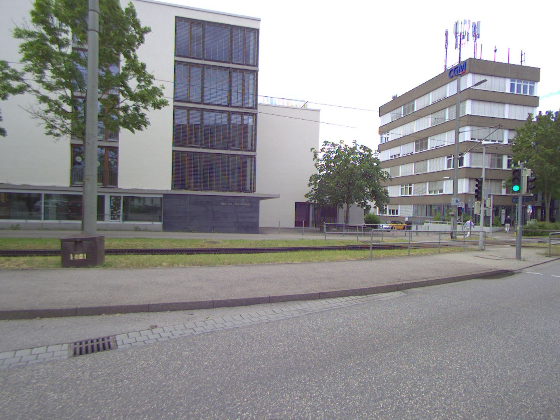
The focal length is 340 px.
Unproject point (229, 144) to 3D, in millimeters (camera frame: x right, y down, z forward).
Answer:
(-3349, -4132, 22613)

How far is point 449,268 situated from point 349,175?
65.5 ft

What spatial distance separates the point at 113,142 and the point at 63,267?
50.3ft

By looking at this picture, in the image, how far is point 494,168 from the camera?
154ft

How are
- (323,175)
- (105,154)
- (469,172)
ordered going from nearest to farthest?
(105,154)
(323,175)
(469,172)

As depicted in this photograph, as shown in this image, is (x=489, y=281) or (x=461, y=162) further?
(x=461, y=162)

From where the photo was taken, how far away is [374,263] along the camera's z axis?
969 centimetres

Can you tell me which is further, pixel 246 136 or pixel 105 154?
pixel 246 136

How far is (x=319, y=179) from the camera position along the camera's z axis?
3023 centimetres

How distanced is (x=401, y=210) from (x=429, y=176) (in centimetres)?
882

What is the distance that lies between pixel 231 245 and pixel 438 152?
146 feet

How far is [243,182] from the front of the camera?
86.4 ft

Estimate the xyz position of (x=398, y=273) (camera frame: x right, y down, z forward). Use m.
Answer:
(2.79, 1.45, 8.14)

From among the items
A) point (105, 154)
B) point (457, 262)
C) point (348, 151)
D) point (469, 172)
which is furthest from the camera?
point (469, 172)

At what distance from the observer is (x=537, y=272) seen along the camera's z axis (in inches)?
390

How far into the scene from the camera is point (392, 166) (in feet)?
203

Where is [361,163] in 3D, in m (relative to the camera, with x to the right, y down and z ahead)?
(6.20, -3.38, 26.45)

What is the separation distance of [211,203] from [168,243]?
7074 millimetres

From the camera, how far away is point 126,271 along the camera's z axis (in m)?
7.33

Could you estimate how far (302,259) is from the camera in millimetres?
9867

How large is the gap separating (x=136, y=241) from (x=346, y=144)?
20.9 m

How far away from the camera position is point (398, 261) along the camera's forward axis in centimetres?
1012

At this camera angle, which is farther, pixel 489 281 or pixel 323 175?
pixel 323 175
